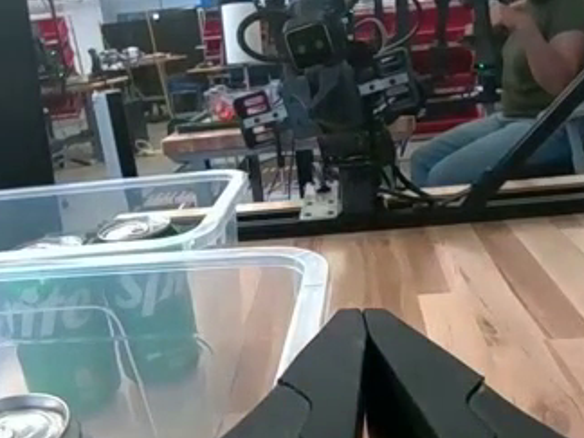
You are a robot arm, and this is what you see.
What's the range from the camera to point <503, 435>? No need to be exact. Approximately 6 cm
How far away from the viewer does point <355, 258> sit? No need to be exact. Approximately 67 cm
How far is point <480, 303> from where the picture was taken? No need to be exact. Approximately 52 cm
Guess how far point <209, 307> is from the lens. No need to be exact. Approximately 31 cm
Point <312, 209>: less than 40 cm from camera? No
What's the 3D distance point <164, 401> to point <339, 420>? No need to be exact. Approximately 29 cm
